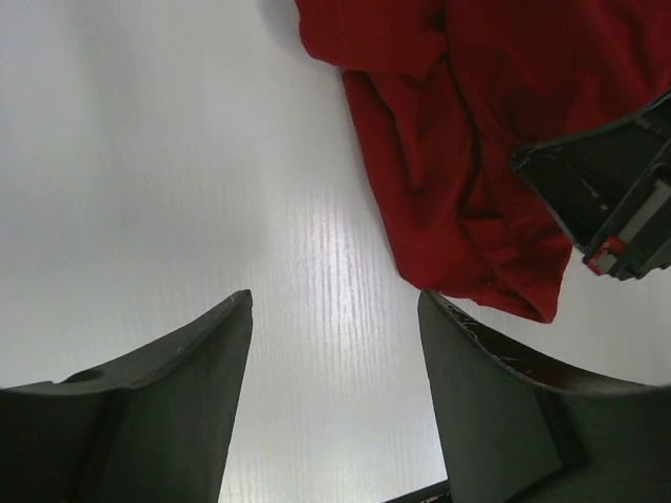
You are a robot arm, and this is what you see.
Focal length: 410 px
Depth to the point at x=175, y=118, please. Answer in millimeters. Its depth is about 198 mm.
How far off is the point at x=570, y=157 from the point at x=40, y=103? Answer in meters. Approximately 0.256 m.
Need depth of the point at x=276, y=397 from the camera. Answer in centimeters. Close to 23.9 cm.
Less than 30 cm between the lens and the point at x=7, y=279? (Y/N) Y
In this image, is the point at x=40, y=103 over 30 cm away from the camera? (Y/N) N
